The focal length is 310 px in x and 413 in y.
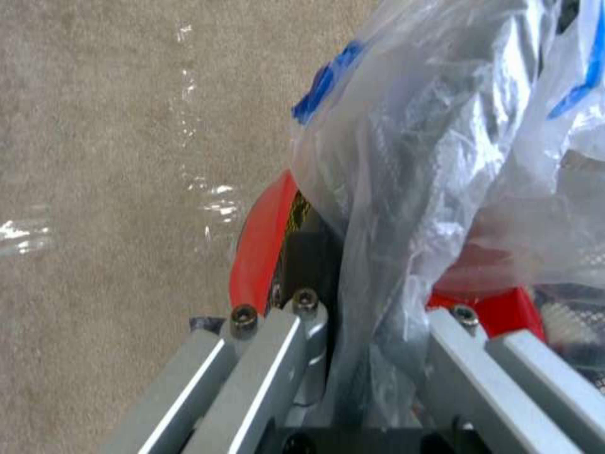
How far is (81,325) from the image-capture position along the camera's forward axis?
1.159 ft

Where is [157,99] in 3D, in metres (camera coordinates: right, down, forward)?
(-0.195, -0.129, 0.413)

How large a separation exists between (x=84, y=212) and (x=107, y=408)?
6.86 inches

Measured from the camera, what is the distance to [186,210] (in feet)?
1.34

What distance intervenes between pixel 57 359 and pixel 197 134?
0.852ft

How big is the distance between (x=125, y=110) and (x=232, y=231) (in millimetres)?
181

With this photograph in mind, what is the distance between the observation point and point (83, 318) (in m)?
0.35

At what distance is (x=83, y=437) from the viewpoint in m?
0.34

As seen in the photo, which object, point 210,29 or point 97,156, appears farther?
point 210,29

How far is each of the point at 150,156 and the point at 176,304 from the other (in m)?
0.15

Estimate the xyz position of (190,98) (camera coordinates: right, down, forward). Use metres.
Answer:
(-0.156, -0.135, 0.430)

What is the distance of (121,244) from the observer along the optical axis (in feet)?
1.24

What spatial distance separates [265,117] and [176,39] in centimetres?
14.8

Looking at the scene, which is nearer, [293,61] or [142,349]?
[142,349]

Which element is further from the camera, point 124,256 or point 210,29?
point 210,29

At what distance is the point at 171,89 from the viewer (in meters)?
0.42

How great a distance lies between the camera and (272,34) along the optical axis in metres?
0.49

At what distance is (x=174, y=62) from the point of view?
1.401 feet

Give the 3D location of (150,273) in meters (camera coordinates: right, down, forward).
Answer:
(-0.190, 0.044, 0.385)

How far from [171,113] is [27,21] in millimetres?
173

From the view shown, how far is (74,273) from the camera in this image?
35.7cm
